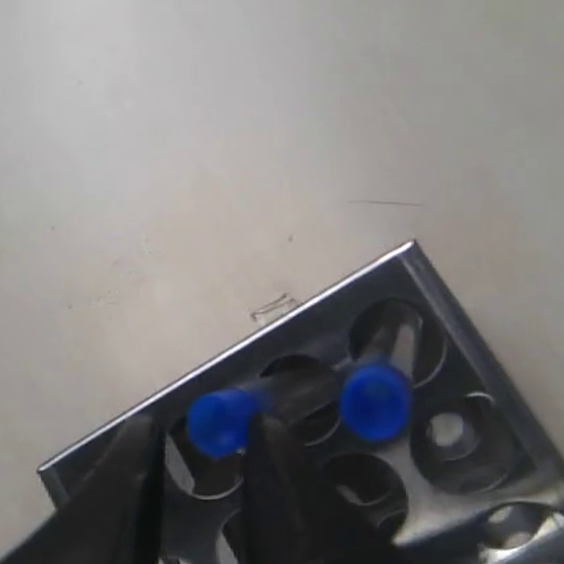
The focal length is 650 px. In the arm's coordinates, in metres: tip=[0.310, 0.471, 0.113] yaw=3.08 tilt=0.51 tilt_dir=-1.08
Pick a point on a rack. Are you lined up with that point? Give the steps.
Rack: pixel (355, 293)
Where the gripper would land: (206, 461)
Error right in the image ≈ 0.025 m
Error up in the image ≈ 0.034 m
Image right, in the arm's axes = (cos(yaw), sin(yaw)) = (cos(3.08), sin(3.08)) = (-0.998, 0.062)
Image up, in the arm's axes = (-sin(yaw), cos(yaw)) = (-0.062, -0.998)
Move = error right · image right + error up · image up = 0.025 · (-0.998, 0.062) + 0.034 · (-0.062, -0.998) = (-0.027, -0.032) m
Goal = tip + move = (0.310, 0.471) + (-0.027, -0.032) = (0.283, 0.439) m
Length of the move = √((-0.027)² + (-0.032)²) = 0.042 m
Lined up (within 0.02 m)? 0.042 ≥ 0.02, so no
